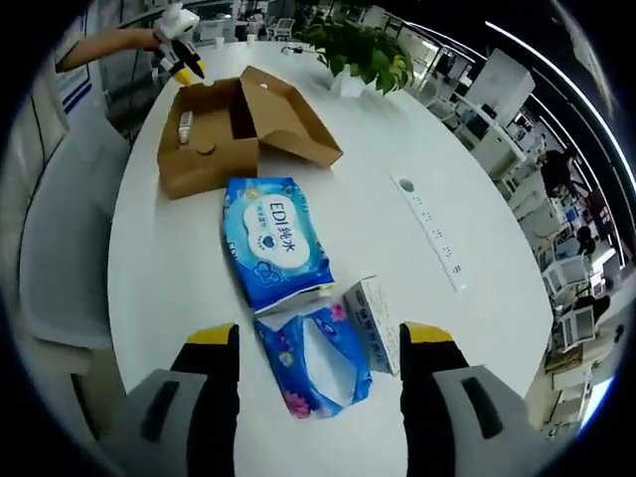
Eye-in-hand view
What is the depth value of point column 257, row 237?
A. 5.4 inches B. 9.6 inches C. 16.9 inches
B.
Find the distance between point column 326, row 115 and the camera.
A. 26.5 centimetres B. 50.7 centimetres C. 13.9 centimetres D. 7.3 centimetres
B.
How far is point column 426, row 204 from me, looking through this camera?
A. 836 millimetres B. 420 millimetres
B.
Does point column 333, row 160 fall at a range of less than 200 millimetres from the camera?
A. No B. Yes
A.
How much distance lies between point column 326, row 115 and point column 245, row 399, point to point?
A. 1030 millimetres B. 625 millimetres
B.
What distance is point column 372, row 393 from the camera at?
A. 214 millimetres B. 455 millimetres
A.
